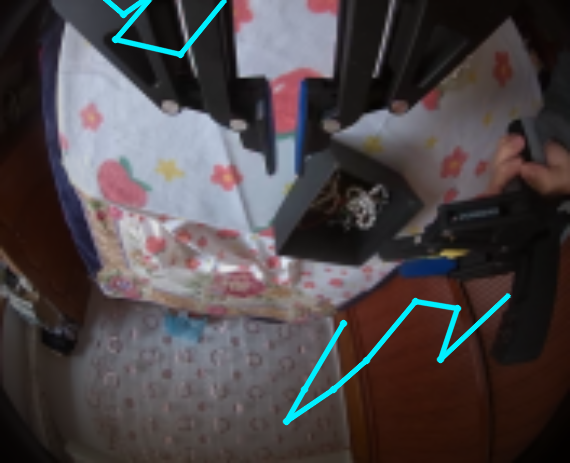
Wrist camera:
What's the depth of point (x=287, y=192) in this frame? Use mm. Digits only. 252
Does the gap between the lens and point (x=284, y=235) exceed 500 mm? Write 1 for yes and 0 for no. 0
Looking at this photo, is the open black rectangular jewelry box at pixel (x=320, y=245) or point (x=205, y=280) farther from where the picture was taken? point (x=205, y=280)
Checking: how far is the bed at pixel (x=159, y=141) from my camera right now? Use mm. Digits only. 183
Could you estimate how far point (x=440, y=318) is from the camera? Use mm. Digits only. 706
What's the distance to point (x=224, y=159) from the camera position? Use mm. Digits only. 211
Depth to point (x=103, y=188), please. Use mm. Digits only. 207
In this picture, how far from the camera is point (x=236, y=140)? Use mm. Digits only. 196
